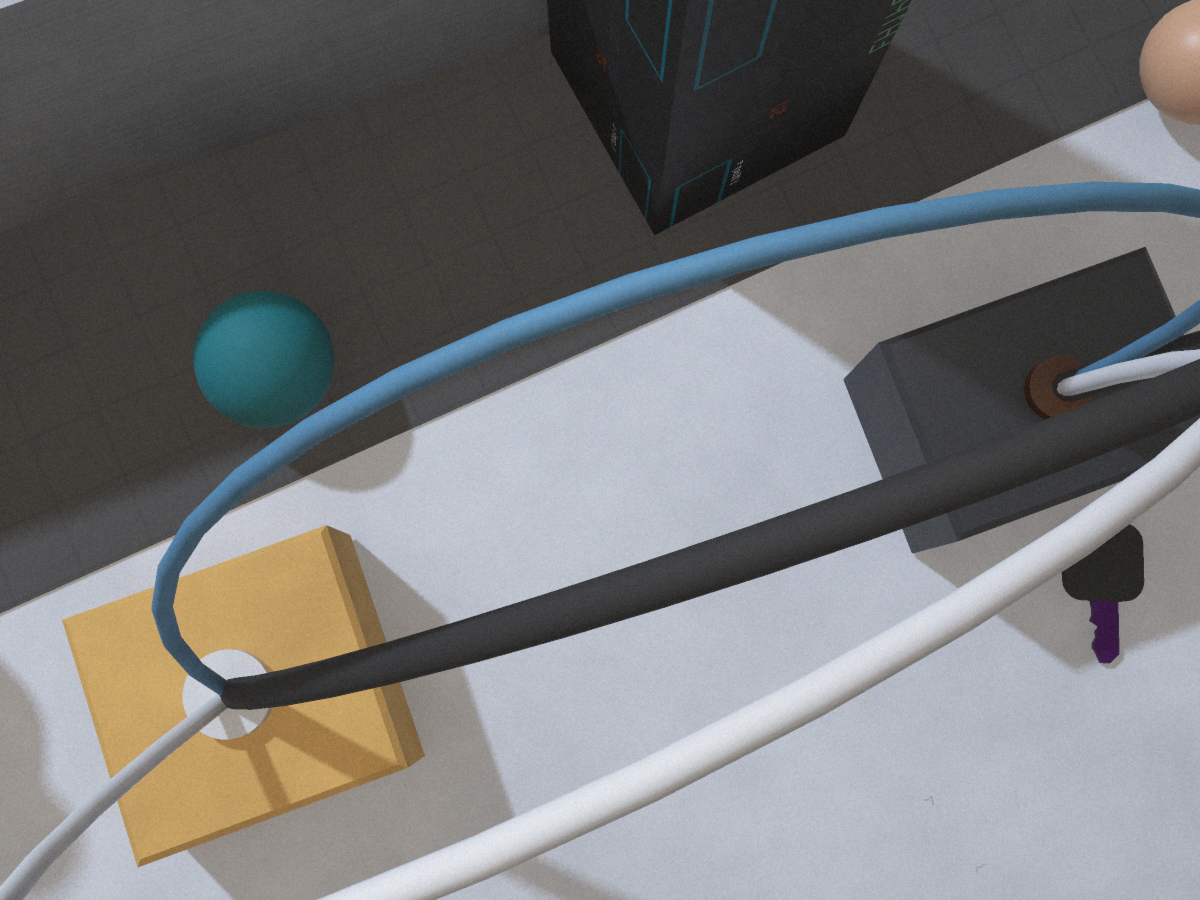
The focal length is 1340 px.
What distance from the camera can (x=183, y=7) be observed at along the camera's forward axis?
1.173ft

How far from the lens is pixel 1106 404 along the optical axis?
216 mm

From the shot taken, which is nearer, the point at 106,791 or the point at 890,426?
the point at 106,791

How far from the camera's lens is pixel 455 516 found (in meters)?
0.433

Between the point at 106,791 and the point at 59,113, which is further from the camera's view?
the point at 59,113

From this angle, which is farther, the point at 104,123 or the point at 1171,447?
the point at 104,123

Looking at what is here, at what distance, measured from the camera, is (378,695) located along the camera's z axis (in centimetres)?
38.4

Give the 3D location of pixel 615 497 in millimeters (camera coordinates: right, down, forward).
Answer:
(5, 15, 434)

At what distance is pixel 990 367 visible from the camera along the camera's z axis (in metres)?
0.380

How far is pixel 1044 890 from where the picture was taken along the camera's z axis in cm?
41.7

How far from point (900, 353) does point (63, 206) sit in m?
0.276

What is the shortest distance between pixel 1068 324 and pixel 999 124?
0.101 metres

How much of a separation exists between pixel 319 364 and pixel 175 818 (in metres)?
0.138

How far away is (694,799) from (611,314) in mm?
158

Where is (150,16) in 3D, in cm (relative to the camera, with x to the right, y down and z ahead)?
(-12.0, -11.5, 35.6)

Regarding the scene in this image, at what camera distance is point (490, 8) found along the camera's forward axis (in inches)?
16.59

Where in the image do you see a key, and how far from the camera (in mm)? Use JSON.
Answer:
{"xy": [1108, 586], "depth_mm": 427}

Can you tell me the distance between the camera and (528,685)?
1.396ft
